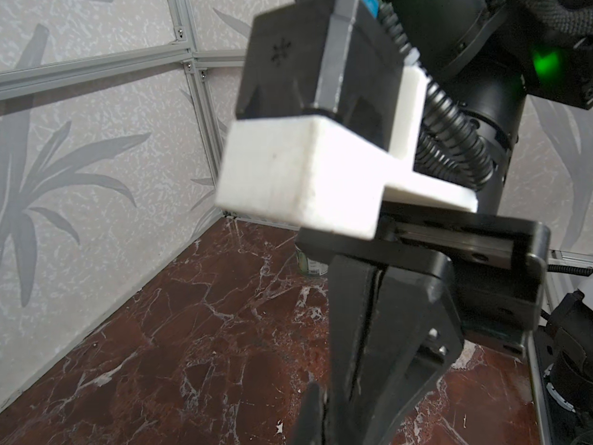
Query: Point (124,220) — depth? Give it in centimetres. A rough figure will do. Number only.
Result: 70
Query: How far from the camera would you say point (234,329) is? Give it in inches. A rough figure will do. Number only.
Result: 23
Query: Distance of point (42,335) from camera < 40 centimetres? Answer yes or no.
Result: no
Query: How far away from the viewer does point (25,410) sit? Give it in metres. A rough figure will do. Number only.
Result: 0.51
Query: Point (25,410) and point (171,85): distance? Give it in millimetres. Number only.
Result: 601
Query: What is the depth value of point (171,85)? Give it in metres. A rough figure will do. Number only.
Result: 0.75
